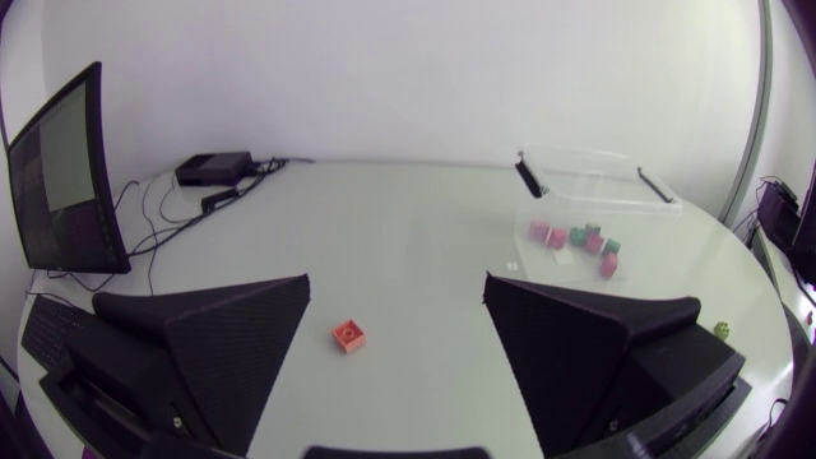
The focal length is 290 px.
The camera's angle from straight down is 52 degrees.
